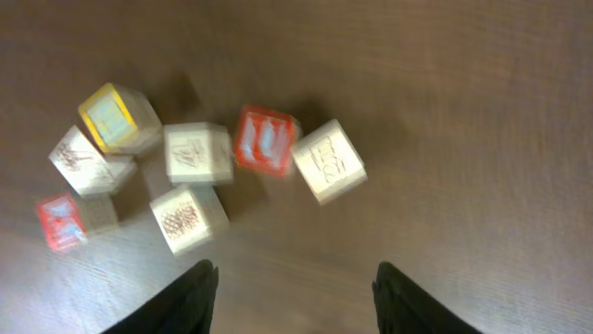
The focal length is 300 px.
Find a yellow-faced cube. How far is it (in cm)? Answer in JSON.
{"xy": [118, 114], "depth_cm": 18.8}
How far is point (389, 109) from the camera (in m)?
0.188
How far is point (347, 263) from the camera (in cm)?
19.3
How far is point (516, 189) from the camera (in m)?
0.174
